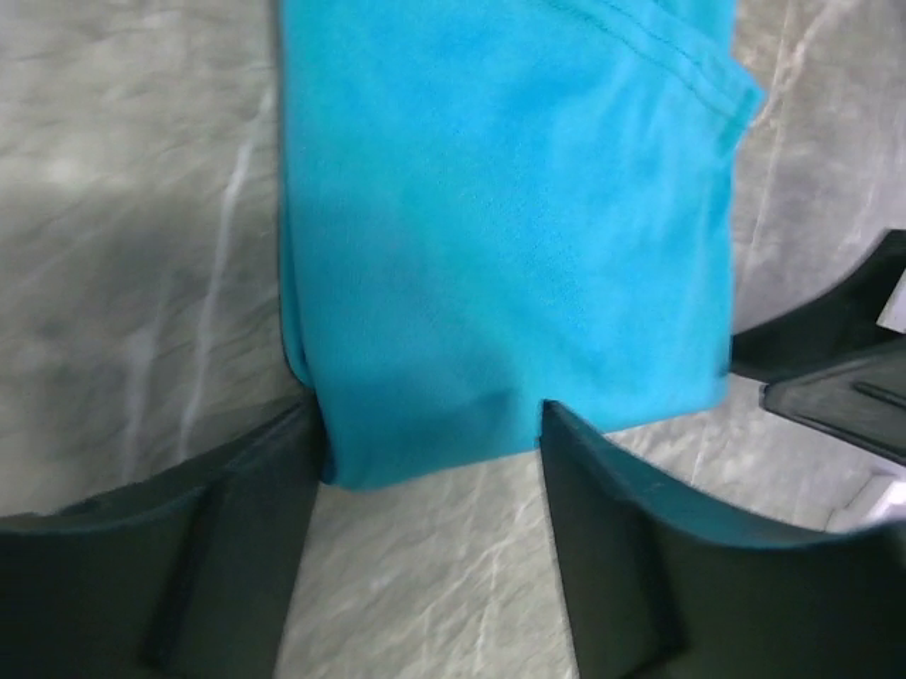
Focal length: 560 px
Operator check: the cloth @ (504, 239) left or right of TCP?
right
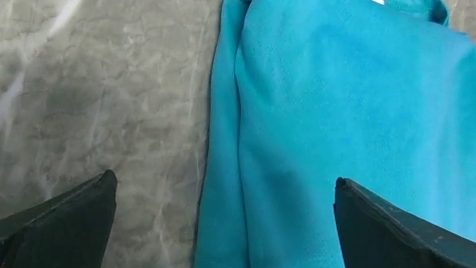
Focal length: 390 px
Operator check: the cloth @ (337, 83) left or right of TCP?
right
